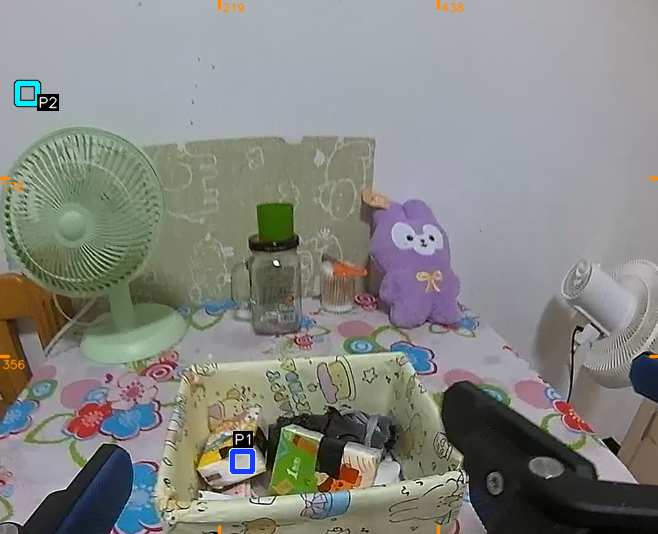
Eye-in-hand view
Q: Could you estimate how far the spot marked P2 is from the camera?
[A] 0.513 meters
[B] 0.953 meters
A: A
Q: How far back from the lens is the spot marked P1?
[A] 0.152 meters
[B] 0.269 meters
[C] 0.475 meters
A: B
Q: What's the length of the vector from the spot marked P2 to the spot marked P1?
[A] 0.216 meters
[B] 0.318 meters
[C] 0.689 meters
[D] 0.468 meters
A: C
